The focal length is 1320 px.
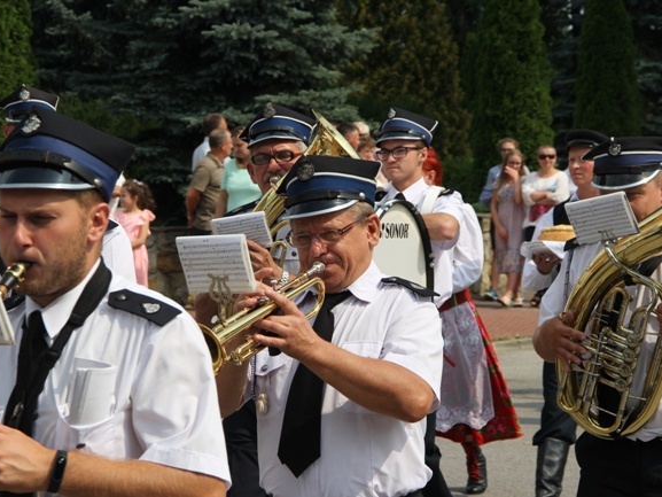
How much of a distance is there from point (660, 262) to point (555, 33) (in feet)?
102

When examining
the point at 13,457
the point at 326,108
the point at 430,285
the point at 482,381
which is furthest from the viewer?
the point at 326,108

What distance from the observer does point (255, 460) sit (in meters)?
5.78

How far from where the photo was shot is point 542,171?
618 inches

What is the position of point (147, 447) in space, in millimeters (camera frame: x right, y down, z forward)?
(-408, 441, 2941)

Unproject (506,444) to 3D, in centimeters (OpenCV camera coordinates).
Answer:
(124, 139, 935)

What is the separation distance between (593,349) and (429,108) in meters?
30.2

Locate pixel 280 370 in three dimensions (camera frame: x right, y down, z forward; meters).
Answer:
(-0.16, 0.39, 4.21)

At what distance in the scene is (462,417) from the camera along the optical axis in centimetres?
781

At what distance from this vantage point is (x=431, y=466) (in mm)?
6291

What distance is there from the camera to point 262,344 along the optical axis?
3685mm

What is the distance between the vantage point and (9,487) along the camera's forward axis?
275 centimetres

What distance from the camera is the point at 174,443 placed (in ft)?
9.56

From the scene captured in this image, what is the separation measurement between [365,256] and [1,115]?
1127 centimetres

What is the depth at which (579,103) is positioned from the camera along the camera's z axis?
2799cm

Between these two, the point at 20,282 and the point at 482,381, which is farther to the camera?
the point at 482,381

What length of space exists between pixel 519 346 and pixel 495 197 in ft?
11.4

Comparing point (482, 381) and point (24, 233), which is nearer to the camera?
point (24, 233)

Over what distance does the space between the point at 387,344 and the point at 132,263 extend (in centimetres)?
169

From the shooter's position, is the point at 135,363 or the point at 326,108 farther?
the point at 326,108

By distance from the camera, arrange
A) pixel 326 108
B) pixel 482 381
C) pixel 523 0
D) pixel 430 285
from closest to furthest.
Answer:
pixel 430 285 < pixel 482 381 < pixel 326 108 < pixel 523 0

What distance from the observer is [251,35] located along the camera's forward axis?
1650 centimetres

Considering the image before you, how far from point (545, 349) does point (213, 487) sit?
246cm
